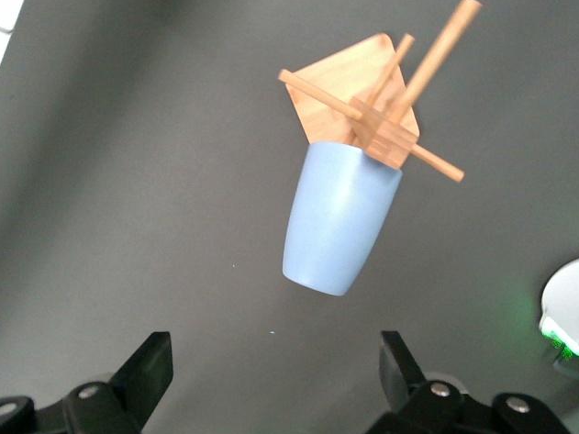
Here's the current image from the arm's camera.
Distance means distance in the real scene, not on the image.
point (384, 353) to point (547, 204) straight line = 22.2 in
point (409, 408) depth from viewpoint = 3.8 in
closer one (point (384, 353), point (548, 50)) = point (384, 353)
point (11, 95) range from camera = 23.4 in
camera-to-point (547, 204) distance = 21.9 in
direct distance point (409, 408)–point (361, 120) = 10.4 in
